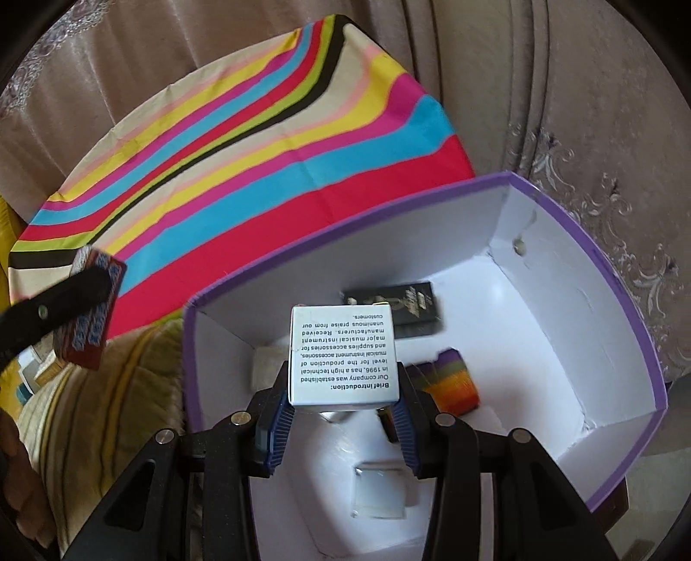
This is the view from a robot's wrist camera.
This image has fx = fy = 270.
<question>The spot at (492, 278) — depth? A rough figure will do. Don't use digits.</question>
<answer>Two hundred fifty-seven millimetres.</answer>
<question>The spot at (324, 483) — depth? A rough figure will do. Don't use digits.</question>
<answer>One hundred ninety-two millimetres.</answer>
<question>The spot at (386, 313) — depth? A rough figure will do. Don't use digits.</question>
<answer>One hundred four millimetres.</answer>
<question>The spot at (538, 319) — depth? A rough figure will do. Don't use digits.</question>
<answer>Two hundred twenty-one millimetres.</answer>
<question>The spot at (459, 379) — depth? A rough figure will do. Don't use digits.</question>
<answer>One hundred eighty-nine millimetres.</answer>
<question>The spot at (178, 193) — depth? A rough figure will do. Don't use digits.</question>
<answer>Three hundred nine millimetres.</answer>
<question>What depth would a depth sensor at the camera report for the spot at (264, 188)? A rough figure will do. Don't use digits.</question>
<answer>Two hundred forty-nine millimetres.</answer>
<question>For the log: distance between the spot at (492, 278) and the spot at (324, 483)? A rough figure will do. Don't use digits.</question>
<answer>Two hundred sixty-five millimetres.</answer>
